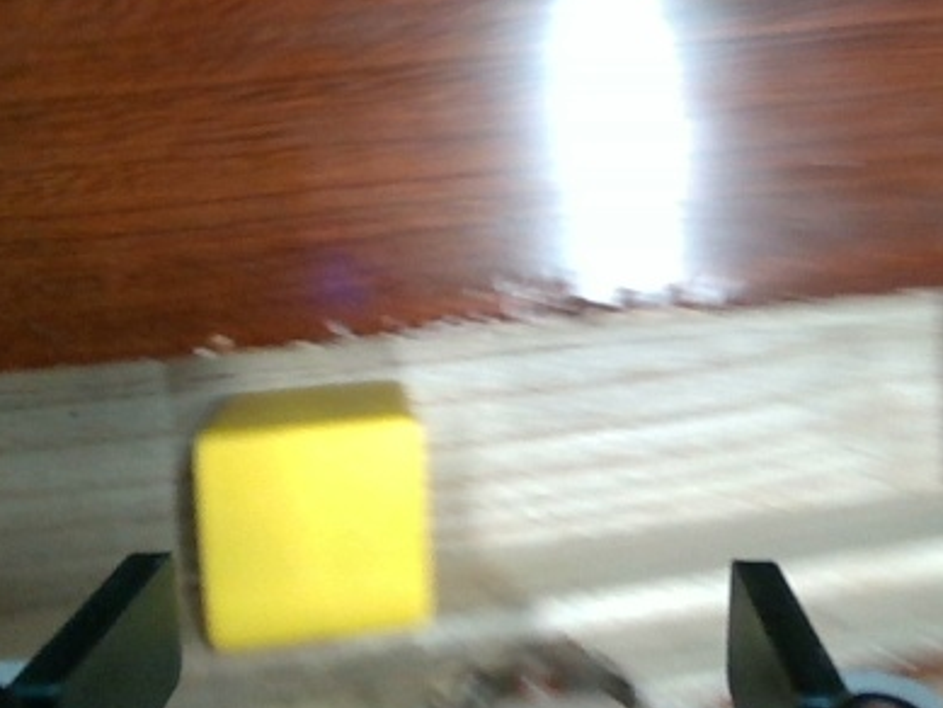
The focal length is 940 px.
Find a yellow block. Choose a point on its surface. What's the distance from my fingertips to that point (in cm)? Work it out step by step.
Where the fingertips would meet: pixel (463, 583), depth: about 16.4 cm
Yellow block: pixel (311, 478), depth: about 20.6 cm
Forward = object depth - fingertip depth = 20.6 - 16.4 = 4.2 cm
Right of the fingertips: about -3.6 cm
Down from the fingertips: about -0.8 cm
Total distance = sqrt(forward^2 + right^2 + down^2) = sqrt(4.2^2 + (-3.6)^2 + (-0.8)^2) = 5.6 cm
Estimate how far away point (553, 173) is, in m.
0.176
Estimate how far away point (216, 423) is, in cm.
21.7
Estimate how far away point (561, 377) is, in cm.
26.5
